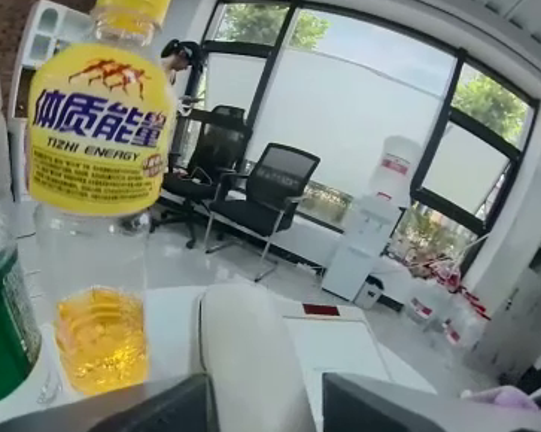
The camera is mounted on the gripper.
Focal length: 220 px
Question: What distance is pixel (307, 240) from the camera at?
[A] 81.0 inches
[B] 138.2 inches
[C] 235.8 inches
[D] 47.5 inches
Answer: [A]

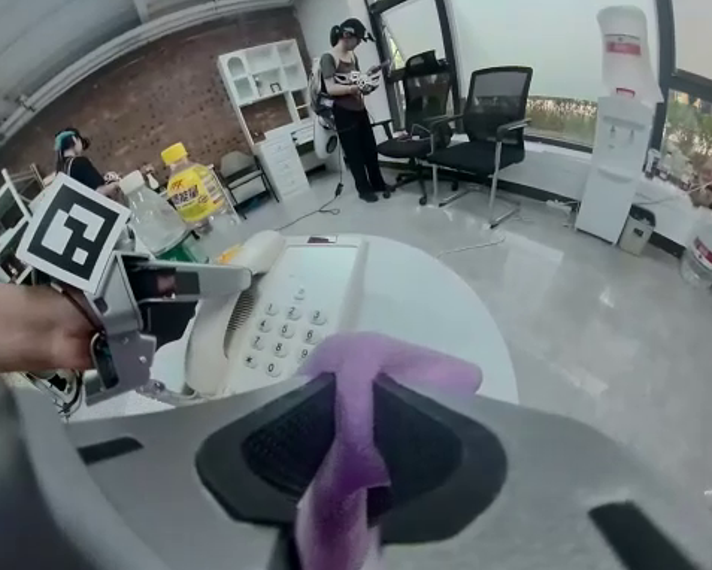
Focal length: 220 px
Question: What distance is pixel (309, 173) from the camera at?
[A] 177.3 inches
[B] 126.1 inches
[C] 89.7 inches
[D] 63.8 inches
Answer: [B]

